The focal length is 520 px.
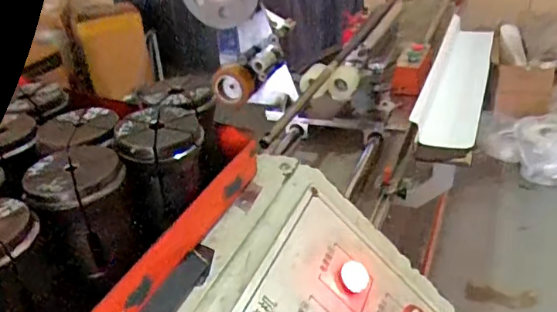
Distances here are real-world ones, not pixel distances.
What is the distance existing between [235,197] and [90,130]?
0.148 m

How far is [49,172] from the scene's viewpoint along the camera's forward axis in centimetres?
37.5

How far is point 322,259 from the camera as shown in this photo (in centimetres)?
49.6

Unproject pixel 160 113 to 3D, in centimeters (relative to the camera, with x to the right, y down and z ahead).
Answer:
(-10.1, -3.6, 44.5)

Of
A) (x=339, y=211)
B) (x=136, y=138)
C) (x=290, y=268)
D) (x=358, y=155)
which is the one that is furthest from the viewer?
(x=358, y=155)

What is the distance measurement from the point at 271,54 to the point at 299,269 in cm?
118.9

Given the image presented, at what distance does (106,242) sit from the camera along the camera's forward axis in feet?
1.321

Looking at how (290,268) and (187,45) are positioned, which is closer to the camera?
(290,268)

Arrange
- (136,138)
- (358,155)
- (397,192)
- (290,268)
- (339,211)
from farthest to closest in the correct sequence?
(358,155) → (397,192) → (339,211) → (290,268) → (136,138)

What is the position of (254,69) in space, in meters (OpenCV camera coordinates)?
(-0.071, -0.253, 1.517)

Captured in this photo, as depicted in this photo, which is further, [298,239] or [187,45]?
[187,45]

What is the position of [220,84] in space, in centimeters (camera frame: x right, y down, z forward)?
(-18.2, -22.7, 163.9)

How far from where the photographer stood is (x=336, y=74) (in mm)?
1452

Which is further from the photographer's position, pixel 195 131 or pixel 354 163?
pixel 354 163

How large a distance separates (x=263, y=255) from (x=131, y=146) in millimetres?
146

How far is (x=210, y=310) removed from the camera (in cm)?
39.3

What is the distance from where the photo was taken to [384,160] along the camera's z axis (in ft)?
5.289

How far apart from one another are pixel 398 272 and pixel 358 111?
3.548 ft

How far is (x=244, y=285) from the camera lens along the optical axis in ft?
1.385

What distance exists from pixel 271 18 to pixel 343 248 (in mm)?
1099

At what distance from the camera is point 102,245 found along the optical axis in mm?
401

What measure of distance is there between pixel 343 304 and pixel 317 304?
0.034m

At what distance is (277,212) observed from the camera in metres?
0.494
